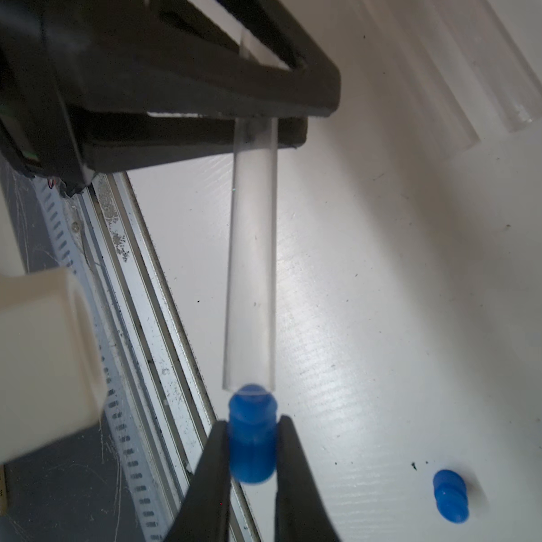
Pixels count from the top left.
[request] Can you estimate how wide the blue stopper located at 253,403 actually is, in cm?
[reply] 1.3 cm
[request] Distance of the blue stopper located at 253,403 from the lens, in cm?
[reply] 8.7 cm
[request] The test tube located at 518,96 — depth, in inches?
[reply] 5.7 in
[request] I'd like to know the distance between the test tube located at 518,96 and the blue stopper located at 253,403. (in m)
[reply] 0.180 m
